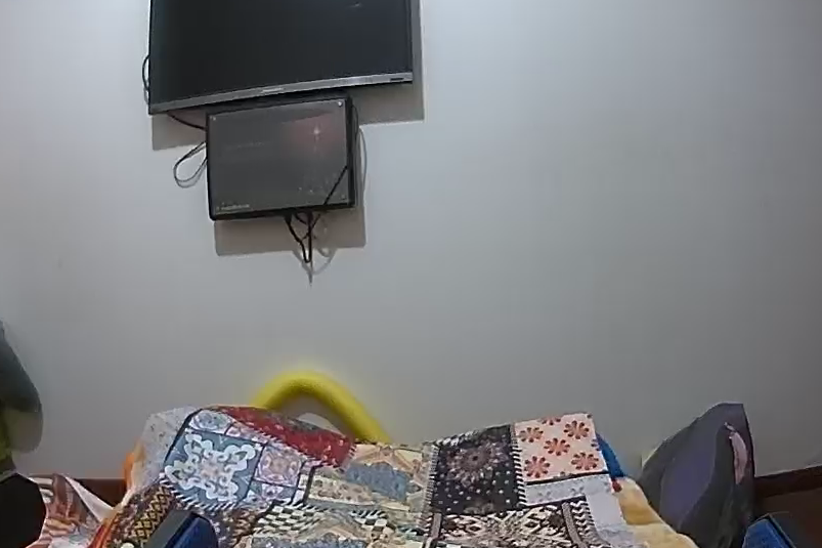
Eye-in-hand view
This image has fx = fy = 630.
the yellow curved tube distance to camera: 1.685 meters.
